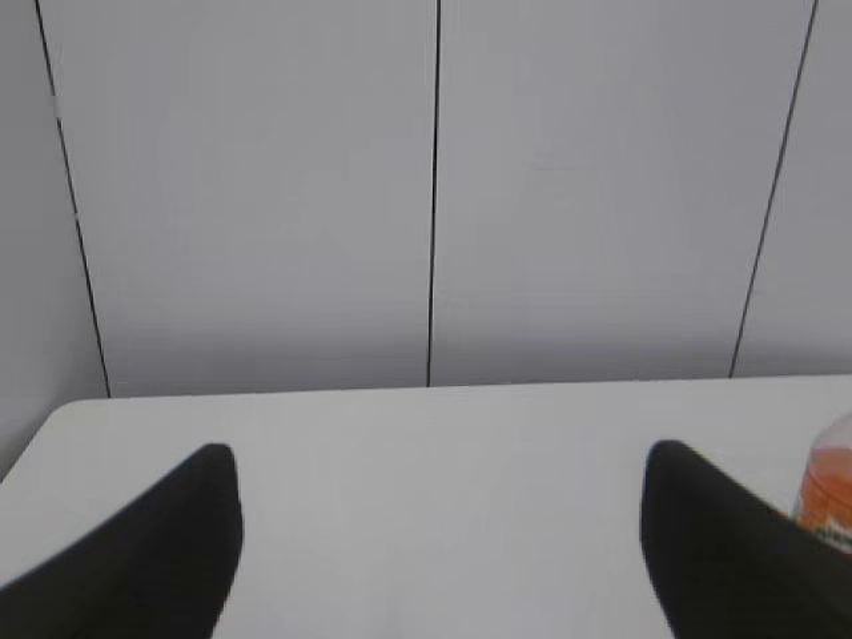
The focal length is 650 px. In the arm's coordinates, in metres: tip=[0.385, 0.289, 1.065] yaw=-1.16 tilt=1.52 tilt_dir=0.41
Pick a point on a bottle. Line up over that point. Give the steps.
Bottle: at (828, 486)
Spot straight below the gripper: below the picture
Offset right in the picture ≈ 0.182 m
Offset up in the picture ≈ 0.147 m
Picture right, in the arm's axes = (cos(yaw), sin(yaw)) = (cos(-1.16), sin(-1.16)) = (0.399, -0.917)
Picture up, in the arm's axes = (-sin(yaw), cos(yaw)) = (0.917, 0.399)
Move = offset right × picture right + offset up × picture up = 0.182 × (0.399, -0.917) + 0.147 × (0.917, 0.399) = (0.207, -0.108) m
New position = tip + move = (0.385, 0.289) + (0.207, -0.108) = (0.592, 0.181) m
Length of the move = √(0.207² + (-0.108)²) = 0.233 m
Already lined up (within 0.02 m)? 0.233 ≥ 0.02, so no
